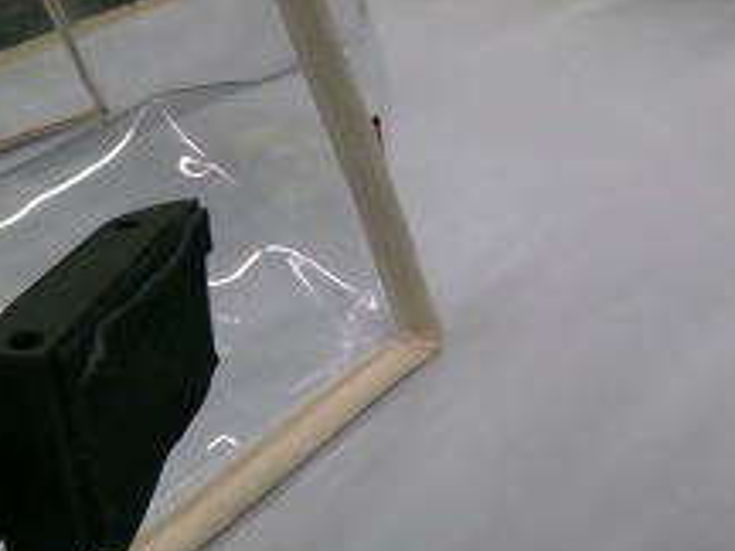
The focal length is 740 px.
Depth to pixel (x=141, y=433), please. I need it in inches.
3.4 inches

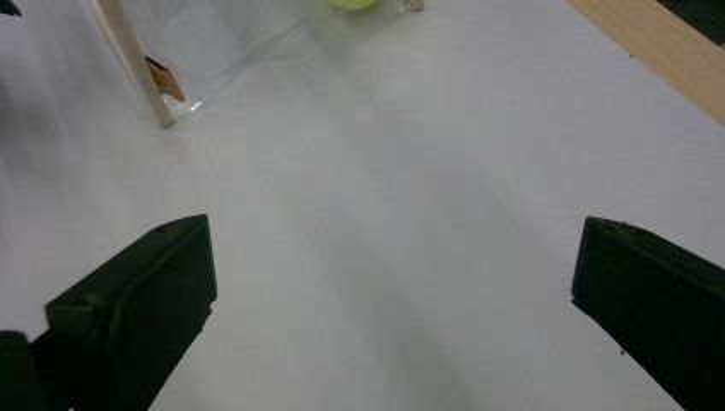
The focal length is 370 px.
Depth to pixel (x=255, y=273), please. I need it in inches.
9.1 inches

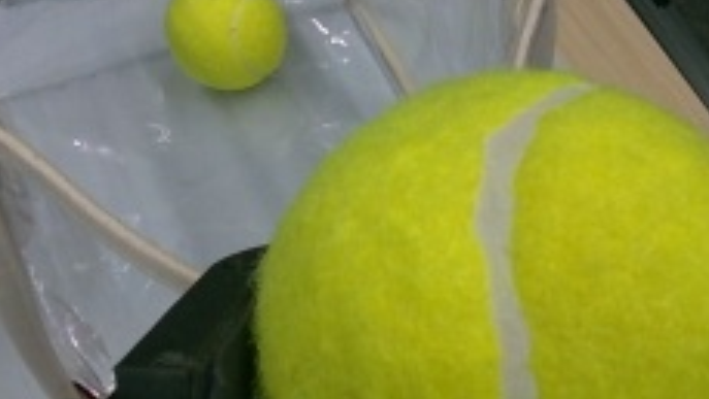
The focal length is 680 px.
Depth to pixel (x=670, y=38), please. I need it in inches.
53.5 inches

